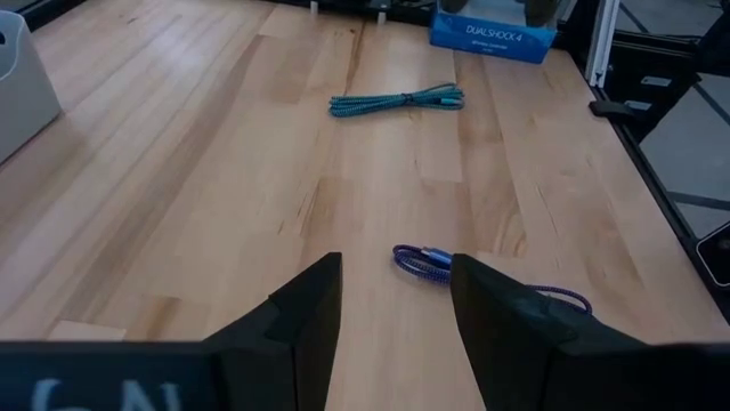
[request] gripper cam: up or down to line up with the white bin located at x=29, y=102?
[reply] Per the wrist feed, pointing the jaws at the white bin located at x=29, y=102 needs a move up.
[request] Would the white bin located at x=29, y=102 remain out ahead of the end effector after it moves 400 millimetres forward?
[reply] nope
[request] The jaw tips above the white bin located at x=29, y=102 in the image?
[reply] Nope.
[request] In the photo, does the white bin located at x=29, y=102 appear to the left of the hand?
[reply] yep
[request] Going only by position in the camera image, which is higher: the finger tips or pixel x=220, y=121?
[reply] In the camera image, pixel x=220, y=121 appears higher than the finger tips.
